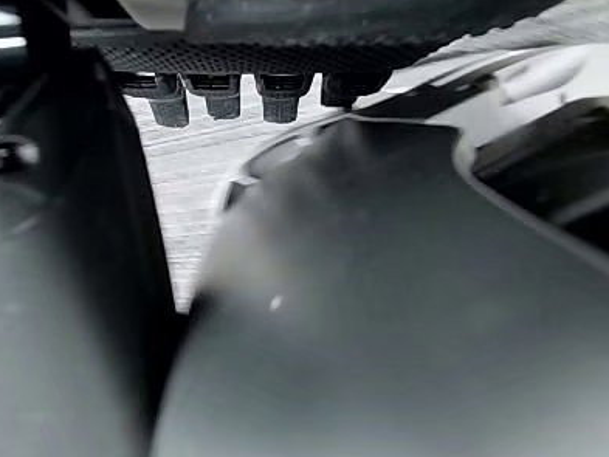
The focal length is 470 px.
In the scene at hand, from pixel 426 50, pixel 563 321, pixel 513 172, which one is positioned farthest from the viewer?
pixel 513 172

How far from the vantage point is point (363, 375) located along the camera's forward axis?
0.243 feet

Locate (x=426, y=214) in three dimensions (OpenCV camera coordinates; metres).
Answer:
(0.025, -0.003, 0.100)

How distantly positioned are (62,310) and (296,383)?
0.110 ft

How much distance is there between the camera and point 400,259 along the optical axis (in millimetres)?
91

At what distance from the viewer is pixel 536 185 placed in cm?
11.5

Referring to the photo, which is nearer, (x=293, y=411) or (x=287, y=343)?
(x=293, y=411)

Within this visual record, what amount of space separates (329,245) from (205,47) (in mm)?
50

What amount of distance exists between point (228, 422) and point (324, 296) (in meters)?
0.03

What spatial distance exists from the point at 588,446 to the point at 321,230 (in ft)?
0.20

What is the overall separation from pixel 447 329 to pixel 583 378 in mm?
18

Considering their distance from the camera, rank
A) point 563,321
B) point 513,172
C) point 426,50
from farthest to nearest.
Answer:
point 513,172
point 426,50
point 563,321

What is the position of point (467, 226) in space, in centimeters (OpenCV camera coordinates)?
(3.0, 0.0, 9.3)

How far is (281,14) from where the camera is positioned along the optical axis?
0.05 metres

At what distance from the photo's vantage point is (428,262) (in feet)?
0.29

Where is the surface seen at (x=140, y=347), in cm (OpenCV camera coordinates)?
(-2.2, 1.6, 6.2)

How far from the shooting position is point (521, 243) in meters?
0.09

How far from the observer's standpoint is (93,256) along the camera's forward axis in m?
0.05

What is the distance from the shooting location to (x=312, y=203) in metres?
0.12

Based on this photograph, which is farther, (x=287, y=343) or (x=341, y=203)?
(x=341, y=203)

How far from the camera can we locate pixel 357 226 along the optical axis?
10.3cm

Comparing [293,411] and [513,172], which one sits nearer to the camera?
[293,411]
